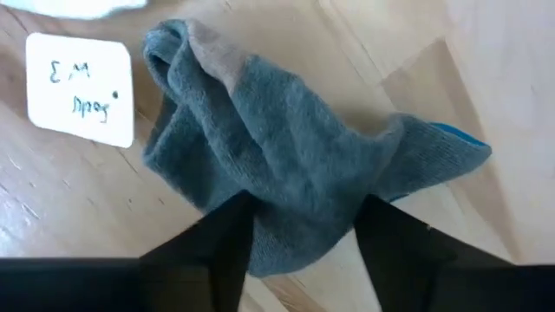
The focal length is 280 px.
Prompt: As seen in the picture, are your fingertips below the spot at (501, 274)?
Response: Nope.

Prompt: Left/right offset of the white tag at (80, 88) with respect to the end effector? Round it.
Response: My estimate is 3 inches to the left.

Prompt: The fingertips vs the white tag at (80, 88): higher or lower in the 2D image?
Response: In the 2D image, the fingertips appear lower than the white tag at (80, 88).

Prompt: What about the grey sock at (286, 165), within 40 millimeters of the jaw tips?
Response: Yep.

